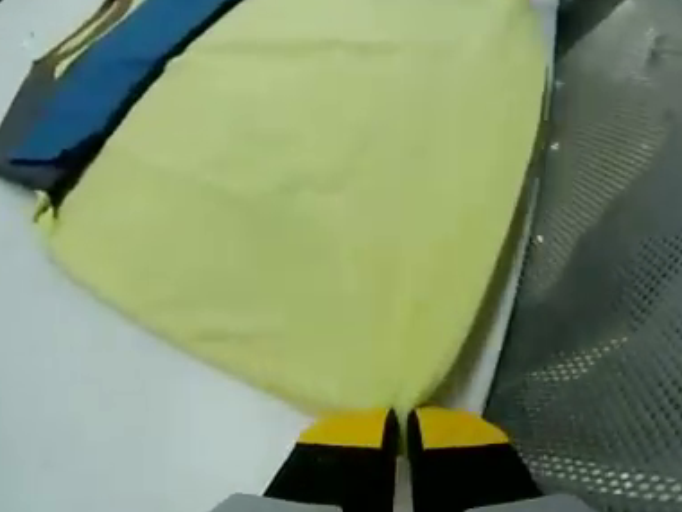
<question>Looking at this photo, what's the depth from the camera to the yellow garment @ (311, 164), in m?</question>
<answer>I'd say 0.179 meters.</answer>
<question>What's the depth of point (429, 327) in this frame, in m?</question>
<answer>I'd say 0.140 meters.</answer>
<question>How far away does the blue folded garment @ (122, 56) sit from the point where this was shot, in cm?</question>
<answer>The blue folded garment @ (122, 56) sits about 23.5 centimeters away.</answer>
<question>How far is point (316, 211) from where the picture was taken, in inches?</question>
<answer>Somewhere near 6.6 inches.</answer>
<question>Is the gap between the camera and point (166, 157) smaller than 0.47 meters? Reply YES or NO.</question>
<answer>YES</answer>
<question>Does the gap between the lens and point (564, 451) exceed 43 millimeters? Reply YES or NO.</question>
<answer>YES</answer>
